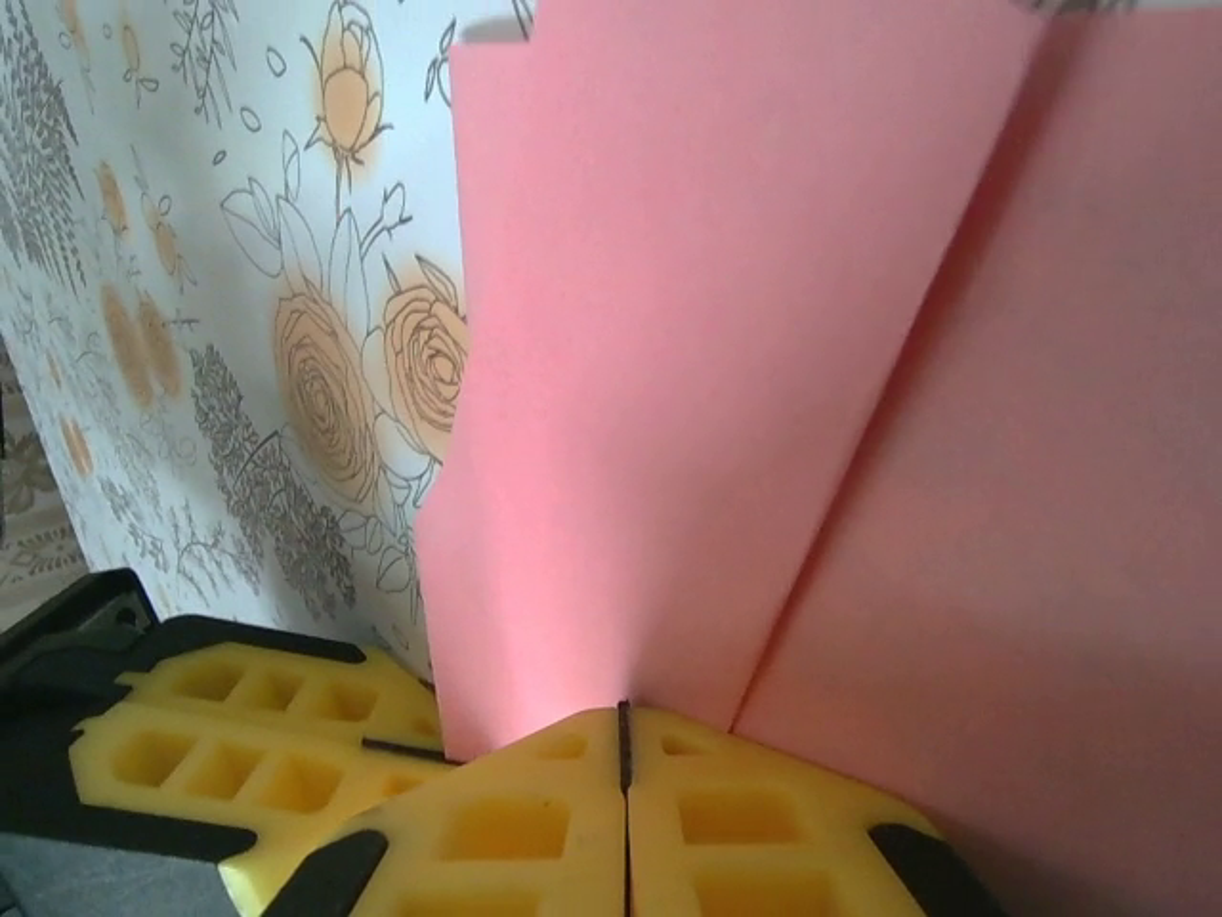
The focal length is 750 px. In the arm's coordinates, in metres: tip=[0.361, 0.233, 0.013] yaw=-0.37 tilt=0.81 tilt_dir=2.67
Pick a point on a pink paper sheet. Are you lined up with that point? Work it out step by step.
Pink paper sheet: pixel (999, 648)
Going straight down, the gripper lands at: (636, 734)
Error right in the picture ≈ 0.039 m
Error up in the picture ≈ 0.032 m
Picture right, in the arm's axes = (cos(yaw), sin(yaw)) = (cos(-0.37), sin(-0.37)) = (0.932, -0.362)
Picture up, in the arm's axes = (-sin(yaw), cos(yaw)) = (0.362, 0.932)
Move = error right × picture right + error up × picture up = 0.039 × (0.932, -0.362) + 0.032 × (0.362, 0.932) = (0.048, 0.016) m
Target = tip + move = (0.361, 0.233) + (0.048, 0.016) = (0.409, 0.249) m
Length of the move = √(0.048² + 0.016²) = 0.051 m
Lined up (within 0.02 m)? 0.051 ≥ 0.02, so no
